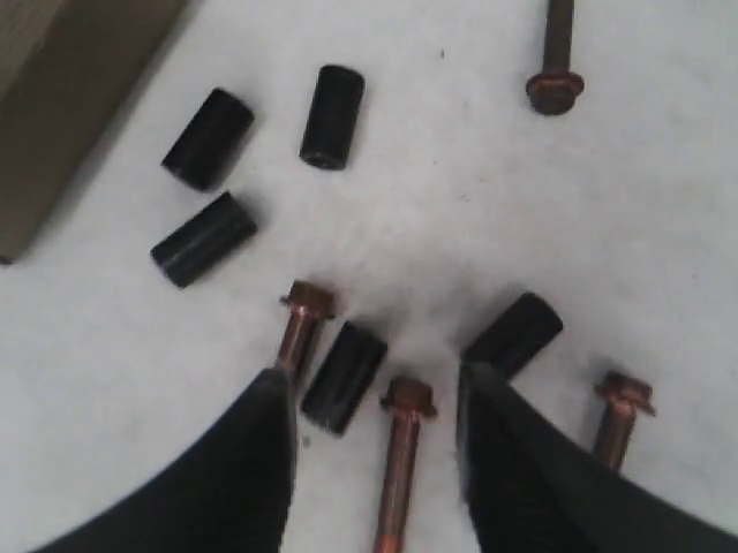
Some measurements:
From where the picture was taken, the copper bolt at column 403, row 460 is about 19 cm away.
Measured in 3D, the distance from the black sleeve at column 344, row 377 to the copper bolt at column 403, row 460 is 3 cm.
Measured from the camera, the black sleeve at column 344, row 377 is 19 cm away.
The camera is separated from pixel column 256, row 440 by 9 cm.
The camera sees pixel column 361, row 216 at a depth of 21 cm.
Judging by eye, pixel column 103, row 338 is 20 cm from the camera.
